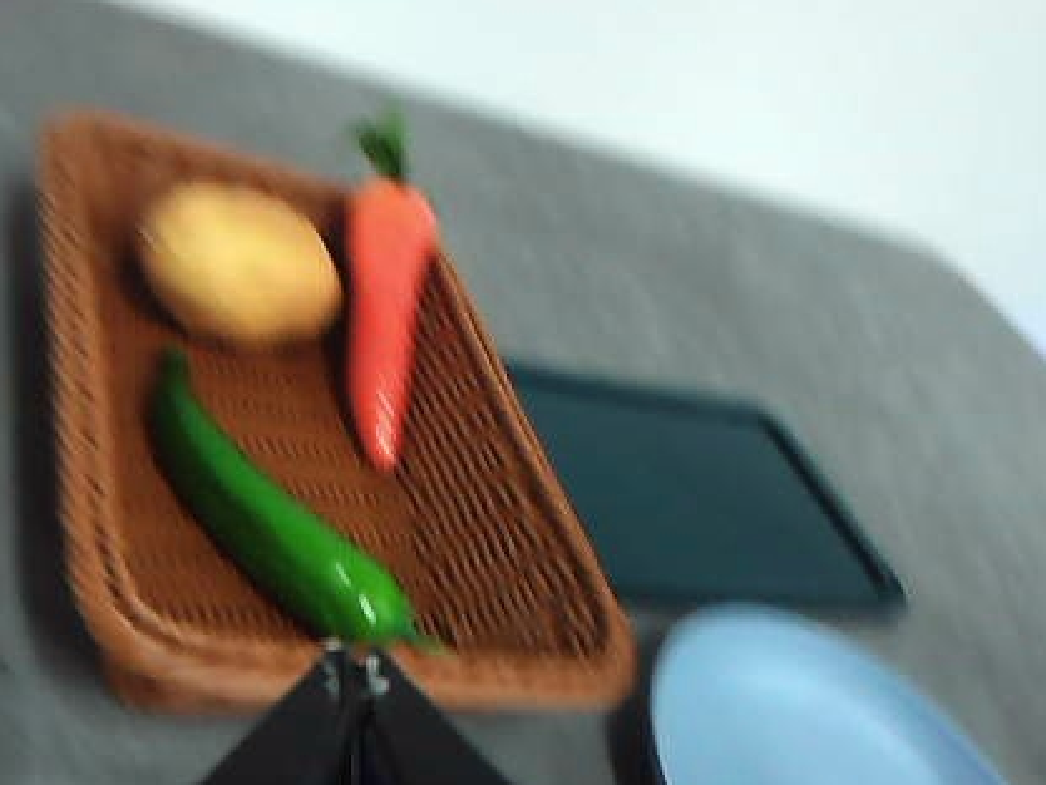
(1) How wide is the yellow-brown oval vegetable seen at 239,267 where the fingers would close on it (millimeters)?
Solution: It's about 63 mm across.
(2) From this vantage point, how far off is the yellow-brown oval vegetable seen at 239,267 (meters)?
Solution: Maybe 0.450 m.
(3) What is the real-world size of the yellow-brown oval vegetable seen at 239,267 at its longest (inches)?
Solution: About 3.6 in.
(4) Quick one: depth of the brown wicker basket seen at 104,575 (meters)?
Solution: I'd estimate 0.305 m.
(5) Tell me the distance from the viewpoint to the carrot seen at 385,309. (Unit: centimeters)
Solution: Maybe 48.7 cm.
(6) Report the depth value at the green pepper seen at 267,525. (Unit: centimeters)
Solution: About 38.2 cm from the camera.
